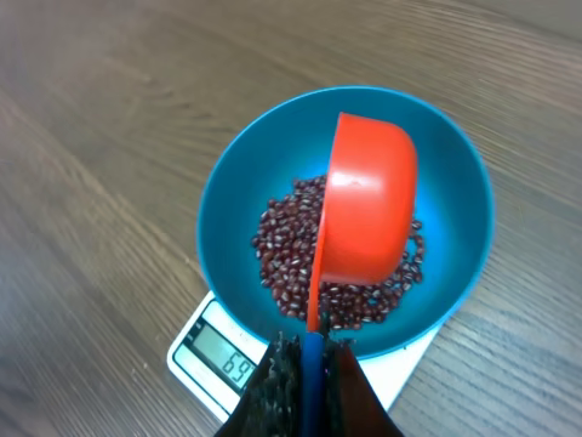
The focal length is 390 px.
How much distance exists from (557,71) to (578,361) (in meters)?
0.25

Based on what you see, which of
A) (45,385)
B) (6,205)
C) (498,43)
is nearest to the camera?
(45,385)

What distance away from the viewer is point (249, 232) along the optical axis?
0.930ft

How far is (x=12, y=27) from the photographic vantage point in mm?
578

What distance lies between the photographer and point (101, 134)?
445mm

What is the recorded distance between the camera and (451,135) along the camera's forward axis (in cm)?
22.2

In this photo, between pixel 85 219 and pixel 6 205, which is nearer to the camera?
pixel 85 219

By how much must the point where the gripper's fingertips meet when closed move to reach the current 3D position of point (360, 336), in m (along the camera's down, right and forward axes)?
(0.039, 0.036, 0.147)

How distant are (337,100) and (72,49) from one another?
16.97 inches

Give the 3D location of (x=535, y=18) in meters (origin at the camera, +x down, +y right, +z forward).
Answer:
(-0.194, 0.238, 0.361)

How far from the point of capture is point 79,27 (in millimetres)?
540

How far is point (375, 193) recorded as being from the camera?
0.13 metres

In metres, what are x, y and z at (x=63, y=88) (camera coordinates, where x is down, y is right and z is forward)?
(-0.158, -0.274, 0.495)

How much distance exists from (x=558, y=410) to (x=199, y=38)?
495mm

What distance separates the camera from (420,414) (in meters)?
0.26

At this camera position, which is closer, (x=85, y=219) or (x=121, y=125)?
(x=85, y=219)

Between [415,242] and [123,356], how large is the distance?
0.823ft

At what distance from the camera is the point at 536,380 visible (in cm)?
24.7

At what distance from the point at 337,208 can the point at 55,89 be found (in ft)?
1.65

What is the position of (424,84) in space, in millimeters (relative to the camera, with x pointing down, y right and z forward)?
(-128, 128, 365)

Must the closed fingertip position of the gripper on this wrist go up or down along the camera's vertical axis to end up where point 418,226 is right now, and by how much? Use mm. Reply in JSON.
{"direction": "up", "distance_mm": 29}

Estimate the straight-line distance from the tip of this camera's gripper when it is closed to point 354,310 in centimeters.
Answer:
16.5

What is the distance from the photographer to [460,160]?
0.731 ft

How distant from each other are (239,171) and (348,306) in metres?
0.12

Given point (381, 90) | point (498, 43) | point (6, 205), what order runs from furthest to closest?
1. point (6, 205)
2. point (498, 43)
3. point (381, 90)

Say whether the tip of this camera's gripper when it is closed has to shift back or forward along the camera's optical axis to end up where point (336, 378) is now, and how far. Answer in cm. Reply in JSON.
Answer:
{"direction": "back", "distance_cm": 2.4}

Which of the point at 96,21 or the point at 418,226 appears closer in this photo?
the point at 418,226
